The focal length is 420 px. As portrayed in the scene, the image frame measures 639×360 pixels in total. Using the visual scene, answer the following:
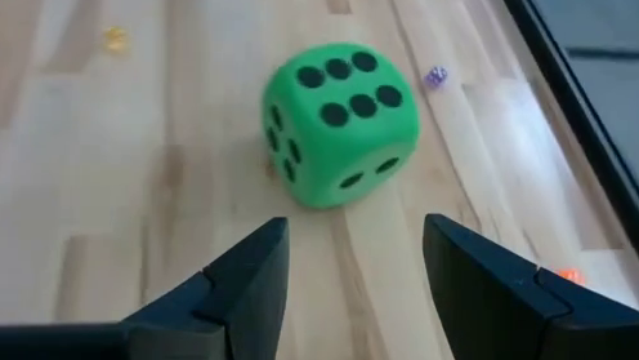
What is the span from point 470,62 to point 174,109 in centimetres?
27.2

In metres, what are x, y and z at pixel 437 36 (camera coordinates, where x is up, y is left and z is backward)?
(0.140, -0.115, -0.403)

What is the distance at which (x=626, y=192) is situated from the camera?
0.33 m

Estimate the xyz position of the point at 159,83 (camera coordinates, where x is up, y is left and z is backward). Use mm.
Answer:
(73, 122, -317)

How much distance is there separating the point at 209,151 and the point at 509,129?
25.3cm

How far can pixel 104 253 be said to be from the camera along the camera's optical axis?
0.25 m

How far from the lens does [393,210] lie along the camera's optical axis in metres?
0.30

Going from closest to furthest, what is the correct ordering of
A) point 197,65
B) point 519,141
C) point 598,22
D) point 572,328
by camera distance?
point 572,328
point 197,65
point 519,141
point 598,22

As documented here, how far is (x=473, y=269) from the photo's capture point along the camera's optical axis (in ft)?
0.26

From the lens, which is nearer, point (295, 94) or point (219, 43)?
point (295, 94)

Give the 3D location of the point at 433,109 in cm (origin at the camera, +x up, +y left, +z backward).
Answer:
(6.1, -9.8, -35.6)

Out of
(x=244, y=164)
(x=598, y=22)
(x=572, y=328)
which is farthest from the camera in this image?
(x=598, y=22)

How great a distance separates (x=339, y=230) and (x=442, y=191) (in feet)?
0.29

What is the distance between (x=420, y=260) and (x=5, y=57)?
33.1 centimetres

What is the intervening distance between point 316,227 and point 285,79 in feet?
0.33

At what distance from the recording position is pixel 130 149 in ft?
0.94

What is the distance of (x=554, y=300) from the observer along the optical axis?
0.208ft

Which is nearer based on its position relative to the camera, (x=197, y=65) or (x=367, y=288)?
(x=367, y=288)

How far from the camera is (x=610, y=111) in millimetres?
1704

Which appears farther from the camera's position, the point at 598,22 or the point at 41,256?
the point at 598,22

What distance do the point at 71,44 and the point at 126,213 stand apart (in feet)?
0.50

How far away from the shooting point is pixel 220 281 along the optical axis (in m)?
0.07

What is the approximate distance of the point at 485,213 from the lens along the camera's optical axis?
1.032ft
